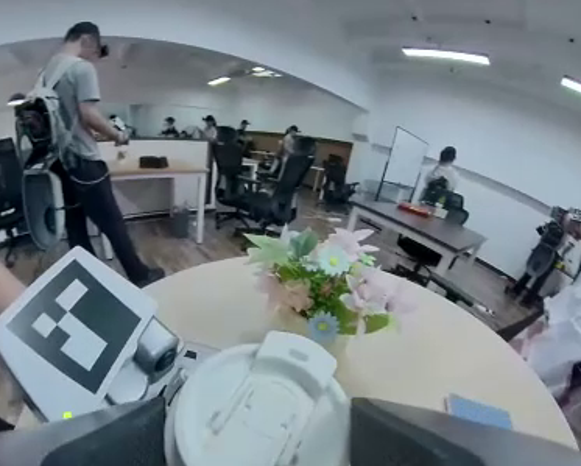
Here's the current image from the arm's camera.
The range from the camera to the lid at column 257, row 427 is six centimetres.
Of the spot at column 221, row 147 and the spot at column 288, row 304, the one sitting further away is the spot at column 221, row 147.
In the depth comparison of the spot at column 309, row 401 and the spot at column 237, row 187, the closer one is the spot at column 309, row 401.
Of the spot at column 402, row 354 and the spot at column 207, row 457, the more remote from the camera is the spot at column 402, row 354.
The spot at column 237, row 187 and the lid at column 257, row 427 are two hundred sixty-seven centimetres apart.
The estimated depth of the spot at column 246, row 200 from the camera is two hundred forty-four centimetres.
